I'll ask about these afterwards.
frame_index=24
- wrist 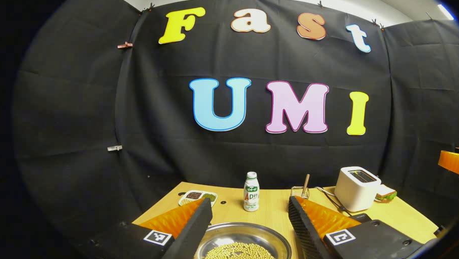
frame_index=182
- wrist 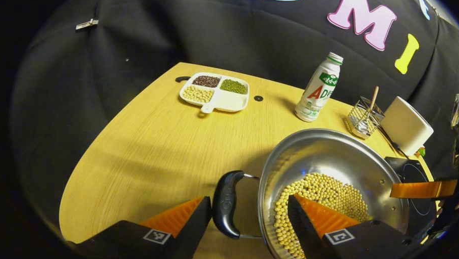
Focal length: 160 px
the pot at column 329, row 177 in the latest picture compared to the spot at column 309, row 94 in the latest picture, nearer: pot at column 329, row 177 in the latest picture
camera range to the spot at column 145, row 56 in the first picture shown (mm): 849
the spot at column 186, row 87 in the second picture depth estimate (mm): 357
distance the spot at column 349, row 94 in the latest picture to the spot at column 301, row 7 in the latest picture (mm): 495
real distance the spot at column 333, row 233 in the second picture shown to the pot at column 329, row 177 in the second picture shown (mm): 213
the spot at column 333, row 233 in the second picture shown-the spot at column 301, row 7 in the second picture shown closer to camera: spot at column 333, row 233 in the second picture shown
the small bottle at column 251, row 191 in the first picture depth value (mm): 581
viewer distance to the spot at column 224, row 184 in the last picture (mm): 137
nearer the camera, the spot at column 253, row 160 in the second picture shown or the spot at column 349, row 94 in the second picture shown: spot at column 253, row 160 in the second picture shown
